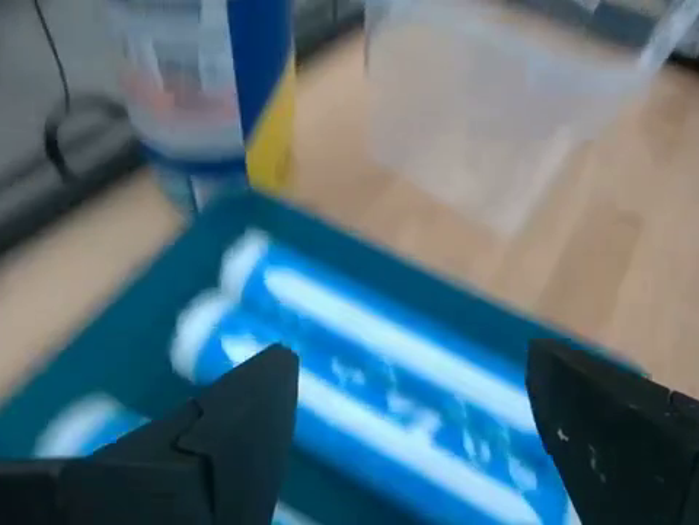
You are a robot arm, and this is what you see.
Prompt: How much farther away does the tray at (204, 251) sit than the spot at (519, 480)?
Response: 0.062 m

Prompt: What's the range from the camera to the spot at (625, 432)?
Response: 0.069 m

Prompt: What's the distance from my viewpoint to the spot at (519, 420)?
Response: 0.232 m

Prompt: So how far away from us is the spot at (664, 136) in this picture?
Response: 0.463 m

